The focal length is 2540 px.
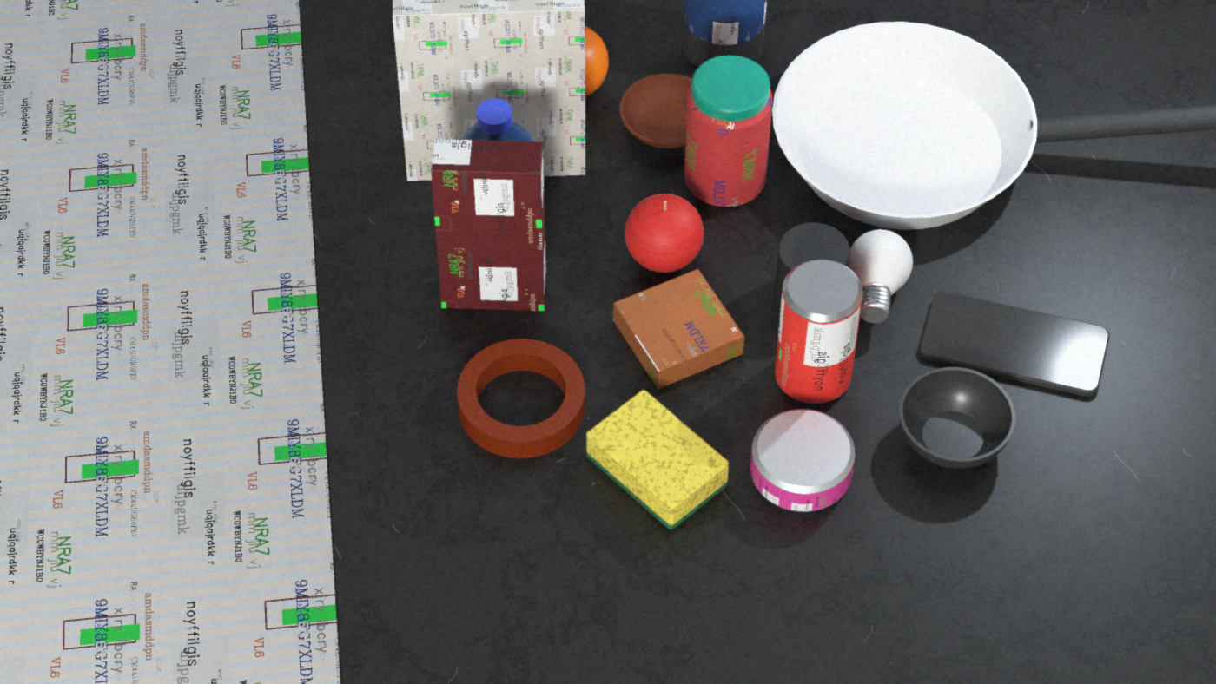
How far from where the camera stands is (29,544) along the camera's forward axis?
306.0cm

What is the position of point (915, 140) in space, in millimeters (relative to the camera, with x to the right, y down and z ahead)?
(284, -186, 2347)

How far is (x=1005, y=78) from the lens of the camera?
234.9 cm

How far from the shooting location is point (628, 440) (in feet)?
6.899

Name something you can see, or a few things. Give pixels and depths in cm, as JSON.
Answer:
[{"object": "box", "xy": [492, 64], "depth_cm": 220.3}]

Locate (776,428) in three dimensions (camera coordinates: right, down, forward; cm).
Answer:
(14.0, 7.2, 211.1)

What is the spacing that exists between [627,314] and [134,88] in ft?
4.972

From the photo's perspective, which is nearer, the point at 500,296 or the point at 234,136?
the point at 500,296

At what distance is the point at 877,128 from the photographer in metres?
2.356

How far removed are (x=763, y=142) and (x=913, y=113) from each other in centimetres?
19.2

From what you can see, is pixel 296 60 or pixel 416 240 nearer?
pixel 416 240

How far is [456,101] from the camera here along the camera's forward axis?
2.237 meters

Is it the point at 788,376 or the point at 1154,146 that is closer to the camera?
the point at 788,376

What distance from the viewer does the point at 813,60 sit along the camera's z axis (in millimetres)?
2364

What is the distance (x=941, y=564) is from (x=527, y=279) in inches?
16.99

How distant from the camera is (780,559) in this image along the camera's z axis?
207.4cm

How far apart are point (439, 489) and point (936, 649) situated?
0.429 metres

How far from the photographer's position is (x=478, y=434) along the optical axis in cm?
212.9
